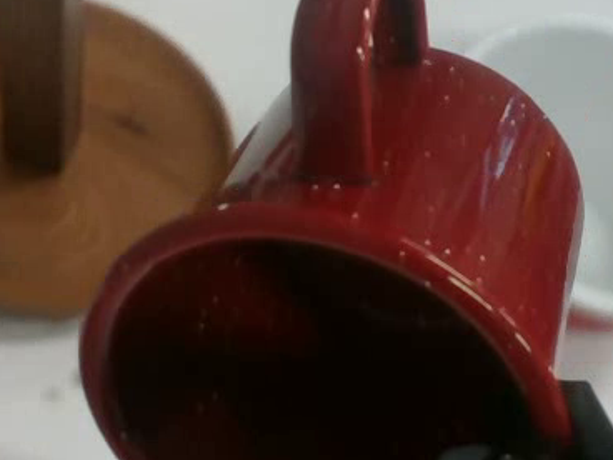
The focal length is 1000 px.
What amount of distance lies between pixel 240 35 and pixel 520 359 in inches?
14.10

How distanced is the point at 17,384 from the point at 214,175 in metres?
0.116

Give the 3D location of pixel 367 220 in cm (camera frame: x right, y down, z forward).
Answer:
(0.9, -0.1, 14.1)

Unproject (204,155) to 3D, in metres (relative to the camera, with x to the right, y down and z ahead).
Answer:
(-0.043, -0.031, 0.431)

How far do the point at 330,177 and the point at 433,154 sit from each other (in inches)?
0.91

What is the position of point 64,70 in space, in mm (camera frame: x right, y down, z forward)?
(-80, -53, 344)

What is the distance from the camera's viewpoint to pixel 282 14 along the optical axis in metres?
0.491

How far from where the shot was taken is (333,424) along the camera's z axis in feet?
0.702

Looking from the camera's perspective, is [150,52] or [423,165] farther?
[150,52]

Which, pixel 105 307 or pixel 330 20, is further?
pixel 105 307

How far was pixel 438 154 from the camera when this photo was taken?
0.537 ft

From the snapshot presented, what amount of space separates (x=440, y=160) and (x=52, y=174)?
27.1 cm

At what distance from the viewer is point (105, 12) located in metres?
0.456

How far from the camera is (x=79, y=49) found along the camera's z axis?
0.352 metres

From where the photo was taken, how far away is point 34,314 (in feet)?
1.254

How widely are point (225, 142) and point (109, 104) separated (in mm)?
50

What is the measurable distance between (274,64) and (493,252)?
337 mm

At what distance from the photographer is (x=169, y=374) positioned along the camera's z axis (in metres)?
0.195

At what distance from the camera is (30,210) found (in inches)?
15.56

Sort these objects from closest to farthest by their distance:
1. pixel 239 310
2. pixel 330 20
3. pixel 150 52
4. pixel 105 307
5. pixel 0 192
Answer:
pixel 330 20 → pixel 105 307 → pixel 239 310 → pixel 0 192 → pixel 150 52

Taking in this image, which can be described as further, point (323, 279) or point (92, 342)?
point (323, 279)

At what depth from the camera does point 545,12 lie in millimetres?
531

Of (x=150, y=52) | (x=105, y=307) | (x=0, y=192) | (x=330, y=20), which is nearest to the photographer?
(x=330, y=20)
